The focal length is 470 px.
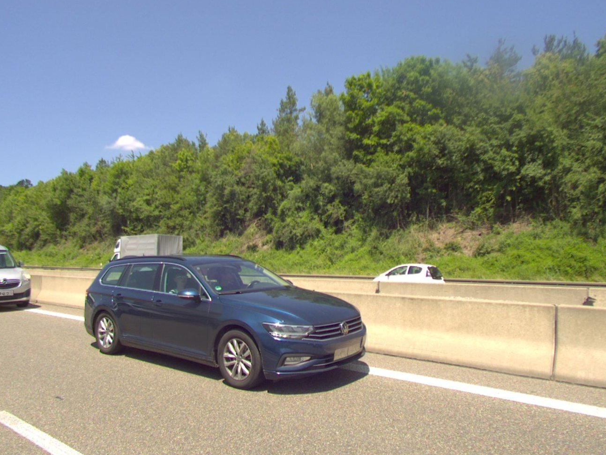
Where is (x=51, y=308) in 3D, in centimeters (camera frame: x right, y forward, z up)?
(-711, 1273, -223)

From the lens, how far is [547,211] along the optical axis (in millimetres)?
33437

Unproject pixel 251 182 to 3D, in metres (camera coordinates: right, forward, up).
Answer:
(-5.81, 51.91, 4.89)

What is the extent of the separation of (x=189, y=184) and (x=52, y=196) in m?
32.4

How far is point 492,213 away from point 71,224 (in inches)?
2499

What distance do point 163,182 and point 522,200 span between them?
43842mm

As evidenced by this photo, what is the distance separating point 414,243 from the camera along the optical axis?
36150mm

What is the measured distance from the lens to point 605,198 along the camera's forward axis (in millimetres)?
31395

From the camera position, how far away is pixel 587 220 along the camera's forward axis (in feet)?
103

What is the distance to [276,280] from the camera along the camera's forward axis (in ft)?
21.8

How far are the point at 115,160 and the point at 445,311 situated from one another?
7416 cm

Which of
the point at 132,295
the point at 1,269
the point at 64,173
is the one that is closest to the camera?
the point at 132,295

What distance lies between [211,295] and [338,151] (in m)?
40.4

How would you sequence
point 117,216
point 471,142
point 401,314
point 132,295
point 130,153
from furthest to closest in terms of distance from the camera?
point 130,153
point 117,216
point 471,142
point 401,314
point 132,295

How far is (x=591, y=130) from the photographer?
33.5 m

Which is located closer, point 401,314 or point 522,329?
point 522,329

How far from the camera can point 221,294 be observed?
550cm

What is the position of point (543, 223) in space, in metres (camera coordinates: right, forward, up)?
(16.26, 32.89, 0.23)

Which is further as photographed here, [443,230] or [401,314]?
[443,230]

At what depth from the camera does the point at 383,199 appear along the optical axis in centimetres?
3733

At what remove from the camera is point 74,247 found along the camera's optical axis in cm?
7132

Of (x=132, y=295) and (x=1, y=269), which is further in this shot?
(x=1, y=269)

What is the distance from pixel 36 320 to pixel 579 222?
106 ft
